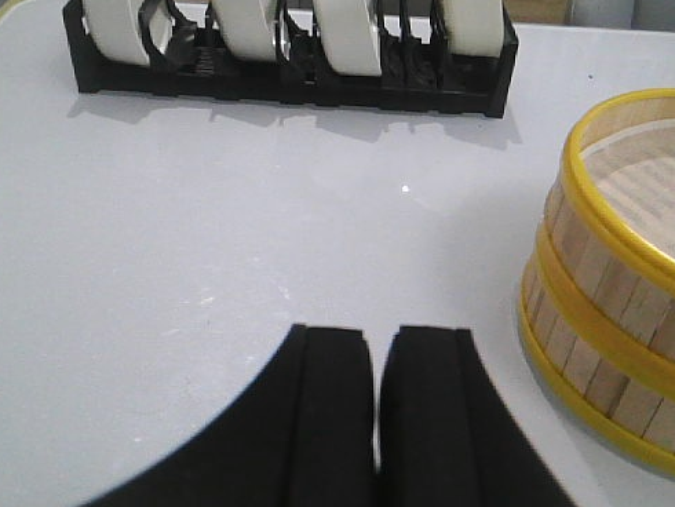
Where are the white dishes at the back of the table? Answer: The white dishes are standing in a black rack.
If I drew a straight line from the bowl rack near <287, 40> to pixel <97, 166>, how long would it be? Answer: 23.0 centimeters
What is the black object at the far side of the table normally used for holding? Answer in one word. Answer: Dishes
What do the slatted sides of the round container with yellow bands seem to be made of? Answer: Wood or bamboo
